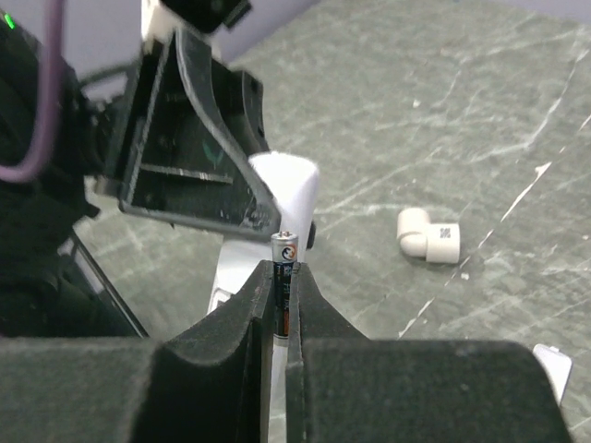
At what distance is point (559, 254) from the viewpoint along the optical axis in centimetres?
37.3

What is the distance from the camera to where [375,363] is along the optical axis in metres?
0.032

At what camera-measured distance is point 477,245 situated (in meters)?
0.394

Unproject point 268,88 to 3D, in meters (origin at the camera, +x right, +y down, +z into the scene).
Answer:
(-0.042, -0.206, 0.617)

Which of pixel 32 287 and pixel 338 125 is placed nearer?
pixel 32 287

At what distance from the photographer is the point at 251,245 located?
18.8 cm

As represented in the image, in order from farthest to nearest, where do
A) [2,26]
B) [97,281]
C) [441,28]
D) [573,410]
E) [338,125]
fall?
[441,28] → [338,125] → [97,281] → [573,410] → [2,26]

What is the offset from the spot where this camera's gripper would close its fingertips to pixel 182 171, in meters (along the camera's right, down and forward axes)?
(-0.051, -0.043, 0.046)

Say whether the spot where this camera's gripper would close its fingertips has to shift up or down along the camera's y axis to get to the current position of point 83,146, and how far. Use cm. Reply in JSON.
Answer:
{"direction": "up", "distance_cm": 6.5}

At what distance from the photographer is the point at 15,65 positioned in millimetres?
218

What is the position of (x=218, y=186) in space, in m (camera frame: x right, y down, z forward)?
(-0.036, -0.016, 0.189)

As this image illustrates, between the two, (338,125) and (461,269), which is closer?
(461,269)

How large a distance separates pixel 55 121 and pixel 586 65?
60.7 centimetres

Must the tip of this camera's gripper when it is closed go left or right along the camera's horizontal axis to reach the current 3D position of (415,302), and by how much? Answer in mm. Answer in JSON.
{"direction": "right", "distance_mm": 116}

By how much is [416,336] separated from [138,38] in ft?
1.838

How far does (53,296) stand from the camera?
0.352 meters

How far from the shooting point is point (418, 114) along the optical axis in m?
0.519

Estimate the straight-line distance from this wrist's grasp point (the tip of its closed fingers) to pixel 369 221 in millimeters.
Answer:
300

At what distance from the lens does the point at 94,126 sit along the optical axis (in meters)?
0.241

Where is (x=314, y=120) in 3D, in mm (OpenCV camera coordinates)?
(26, -140, 553)

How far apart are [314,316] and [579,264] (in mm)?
376

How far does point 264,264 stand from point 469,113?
0.456m

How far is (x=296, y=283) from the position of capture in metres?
0.116

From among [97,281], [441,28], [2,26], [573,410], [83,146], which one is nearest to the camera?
[2,26]

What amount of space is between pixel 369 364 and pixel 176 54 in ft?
0.691

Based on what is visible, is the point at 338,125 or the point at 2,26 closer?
the point at 2,26

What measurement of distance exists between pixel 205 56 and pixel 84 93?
0.098 m
